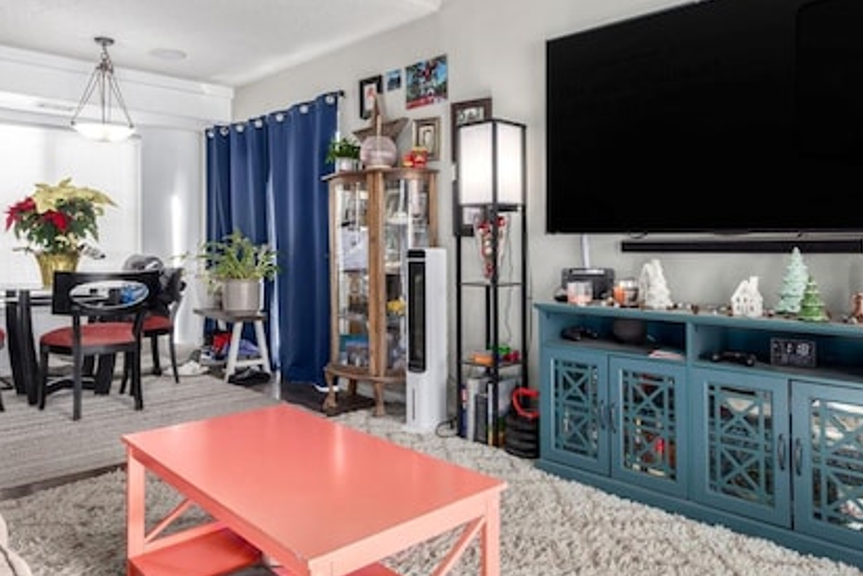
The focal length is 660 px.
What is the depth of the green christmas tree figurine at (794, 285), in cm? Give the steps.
Opposite edges: (799, 248), (781, 314)
True span ≈ 23.5 cm
Apparent span = √((799 − 781)² + (314 − 248)²) = 68 px
Depth = focal length × true span / apparent span = 660 × 23.5 / 68 = 228.1 cm
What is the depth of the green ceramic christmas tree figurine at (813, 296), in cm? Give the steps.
Opposite edges: (810, 277), (822, 321)
True span ≈ 15.4 cm
Apparent span = √((822 − 810)² + (321 − 277)²) = 46 px
Depth = focal length × true span / apparent span = 660 × 15.4 / 46 = 221.0 cm
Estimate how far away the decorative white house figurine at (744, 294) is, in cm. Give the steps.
Opposite edges: (750, 275), (750, 317)
True span ≈ 15.1 cm
Apparent span = 317 − 275 = 42 px
Depth = focal length × true span / apparent span = 660 × 15.1 / 42 = 237.3 cm
